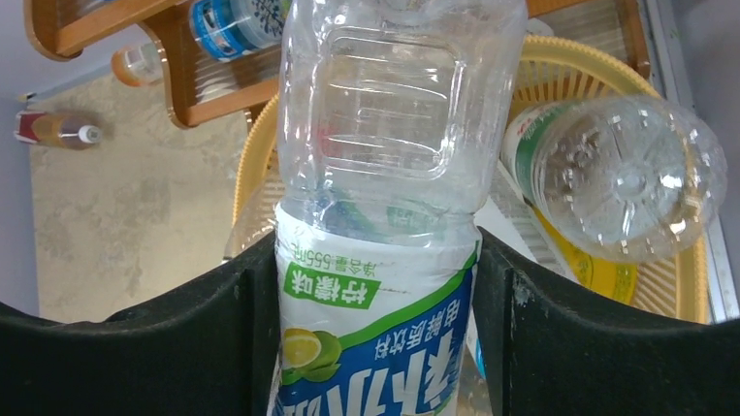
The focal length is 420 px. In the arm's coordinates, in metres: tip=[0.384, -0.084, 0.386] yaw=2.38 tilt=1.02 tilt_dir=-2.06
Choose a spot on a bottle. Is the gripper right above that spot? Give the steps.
Bottle: pixel (404, 28)
Going straight down, the gripper lands at: (378, 233)
Offset right in the picture ≈ 0.023 m
Offset up in the picture ≈ 0.057 m
Picture right, in the arm's axes = (cos(yaw), sin(yaw)) = (cos(2.38), sin(2.38)) = (-0.724, 0.690)
Picture up, in the arm's axes = (-sin(yaw), cos(yaw)) = (-0.690, -0.724)
Move = offset right × picture right + offset up × picture up = 0.023 × (-0.724, 0.690) + 0.057 × (-0.690, -0.724) = (-0.056, -0.025) m
Target = tip + move = (0.384, -0.084) + (-0.056, -0.025) = (0.328, -0.109) m
Distance to move = √((-0.056)² + (-0.025)²) = 0.061 m
Lined up (within 0.02 m)? 0.061 ≥ 0.02, so no
